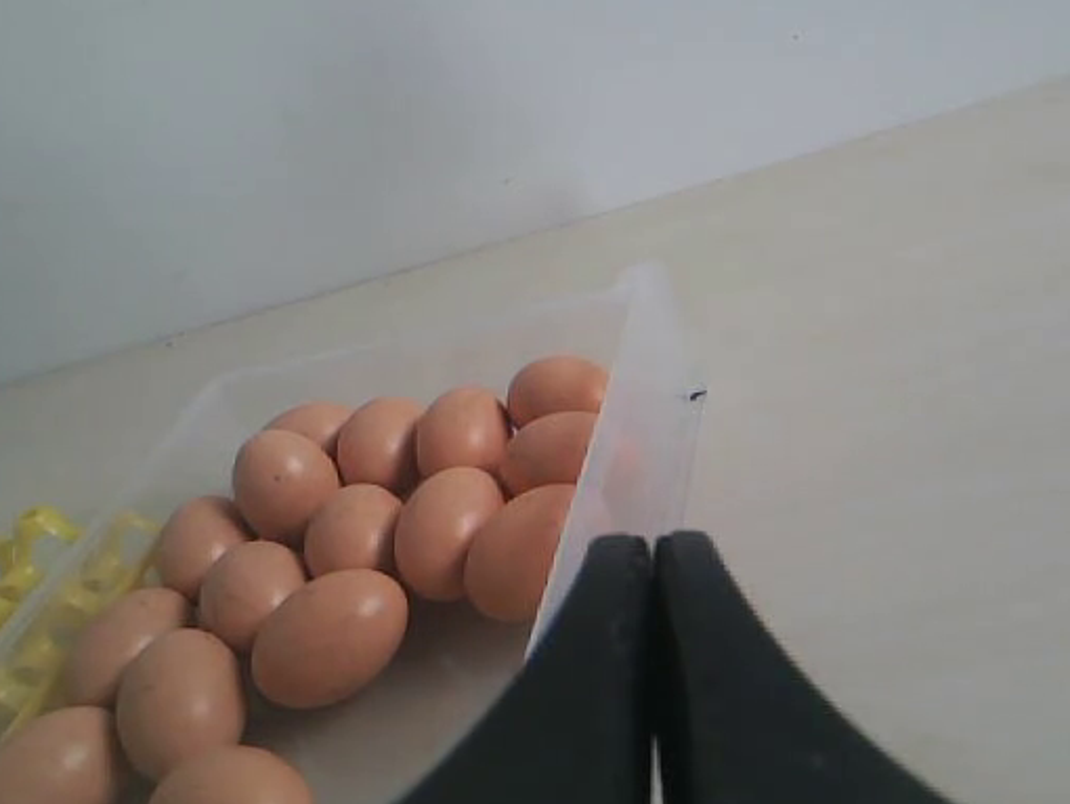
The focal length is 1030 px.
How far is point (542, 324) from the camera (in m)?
0.483
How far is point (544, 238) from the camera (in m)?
0.720
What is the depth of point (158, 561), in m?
0.457
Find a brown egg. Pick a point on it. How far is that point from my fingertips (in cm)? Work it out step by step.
Where the fingertips would meet: at (649, 613), depth ≈ 12.0 cm
Brown egg: at (326, 645), depth ≈ 36.6 cm
Forward = object depth - fingertip depth = 36.6 - 12.0 = 24.6 cm
Right of the fingertips ≈ -11.1 cm
Down from the fingertips ≈ 8.0 cm
Straight-line distance = √(forward² + right² + down²) = √(24.6² + (-11.1)² + 8.0²) = 28.1 cm
